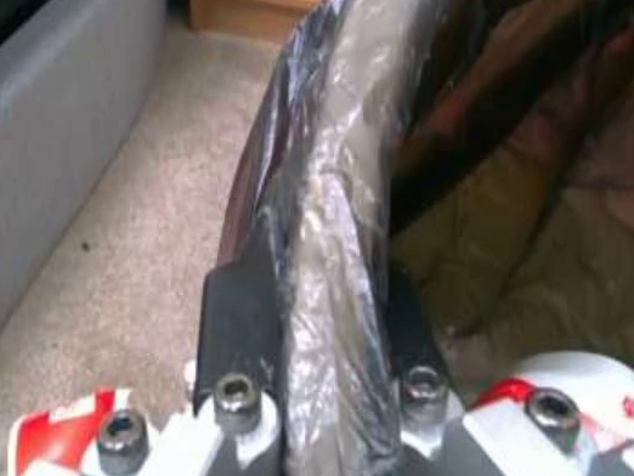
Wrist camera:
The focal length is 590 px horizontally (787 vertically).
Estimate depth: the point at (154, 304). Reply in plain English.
Roughly 57.0 centimetres from the viewpoint.
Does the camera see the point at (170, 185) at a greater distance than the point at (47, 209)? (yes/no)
yes
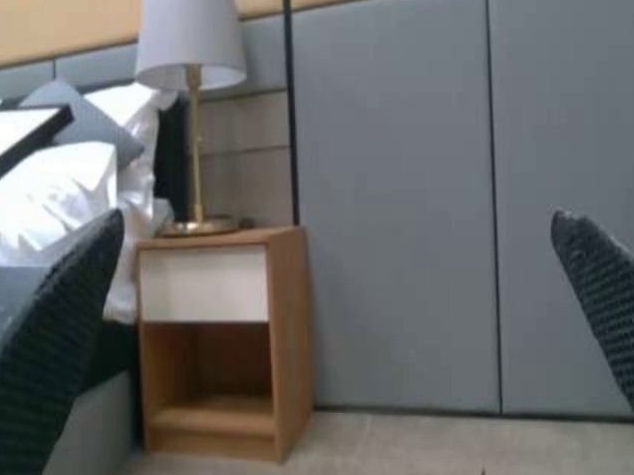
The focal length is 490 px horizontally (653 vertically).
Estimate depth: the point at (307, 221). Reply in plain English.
Roughly 148.5 centimetres from the viewpoint.
